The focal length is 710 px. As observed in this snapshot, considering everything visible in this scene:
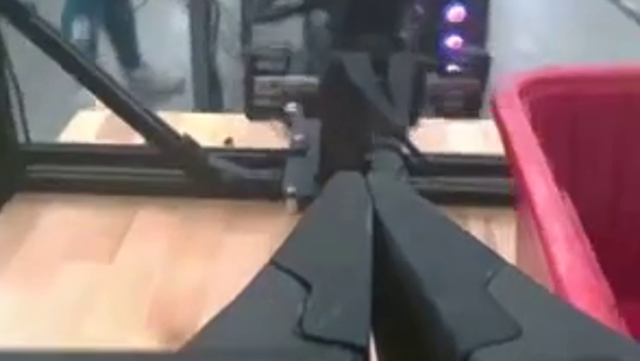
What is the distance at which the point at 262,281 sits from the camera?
7.1cm

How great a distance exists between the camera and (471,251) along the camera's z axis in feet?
0.255

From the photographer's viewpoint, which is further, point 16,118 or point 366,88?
point 16,118

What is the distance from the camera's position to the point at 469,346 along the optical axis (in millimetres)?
64

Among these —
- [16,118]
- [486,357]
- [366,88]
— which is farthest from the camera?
[16,118]

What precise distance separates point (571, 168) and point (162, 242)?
373 millimetres

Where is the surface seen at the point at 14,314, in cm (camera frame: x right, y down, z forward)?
(-25.4, 11.0, 59.6)

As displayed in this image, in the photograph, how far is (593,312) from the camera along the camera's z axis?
31.0 centimetres

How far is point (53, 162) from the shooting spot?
2.530 feet

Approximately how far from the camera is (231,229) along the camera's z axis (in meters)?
0.696

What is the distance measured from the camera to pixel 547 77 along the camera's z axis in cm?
50.5

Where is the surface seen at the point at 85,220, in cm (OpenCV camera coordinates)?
(-23.3, 3.9, 70.7)

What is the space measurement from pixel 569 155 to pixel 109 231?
427 millimetres

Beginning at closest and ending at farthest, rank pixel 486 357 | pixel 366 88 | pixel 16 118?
pixel 486 357, pixel 366 88, pixel 16 118

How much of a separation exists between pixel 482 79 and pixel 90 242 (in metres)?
0.395

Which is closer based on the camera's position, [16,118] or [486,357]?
[486,357]

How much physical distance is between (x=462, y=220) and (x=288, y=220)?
0.563 ft

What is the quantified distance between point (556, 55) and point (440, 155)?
2587 mm

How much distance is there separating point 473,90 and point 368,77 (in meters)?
0.096

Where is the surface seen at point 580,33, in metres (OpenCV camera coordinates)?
(1.217, -0.691, 3.280)

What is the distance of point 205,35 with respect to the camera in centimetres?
202.2

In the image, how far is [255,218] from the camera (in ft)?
2.328
